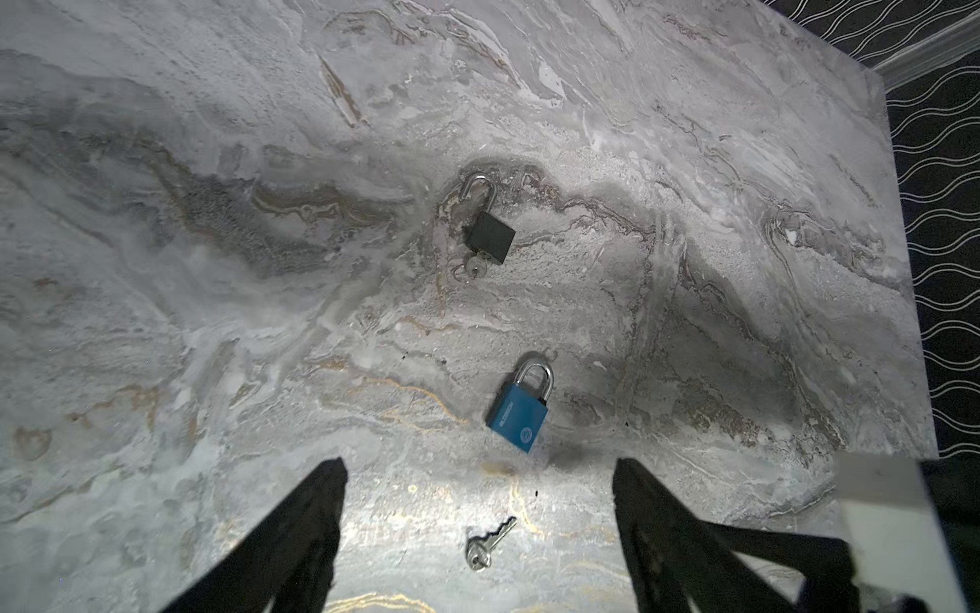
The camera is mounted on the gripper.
(1) Tell me the name of whichever is closer to the gripper's fingertips, the dark blue padlock at (518, 414) or the black padlock at (491, 235).
Solution: the dark blue padlock
(2) Image-space vertical direction needed to move the black padlock at (491, 235) onto the key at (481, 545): up or down?
Solution: down
